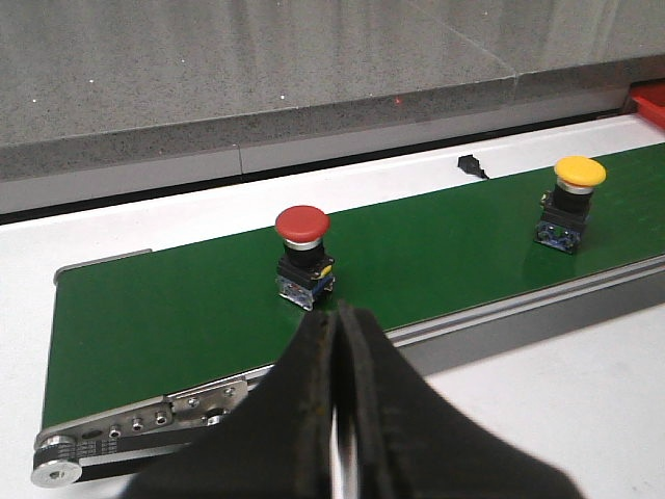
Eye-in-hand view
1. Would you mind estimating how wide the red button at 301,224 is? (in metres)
0.038 metres.
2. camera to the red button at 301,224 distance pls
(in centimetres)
36.1 centimetres.
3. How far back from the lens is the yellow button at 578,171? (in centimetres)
40.1 centimetres.
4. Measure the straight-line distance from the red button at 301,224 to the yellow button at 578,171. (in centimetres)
22.1 centimetres.
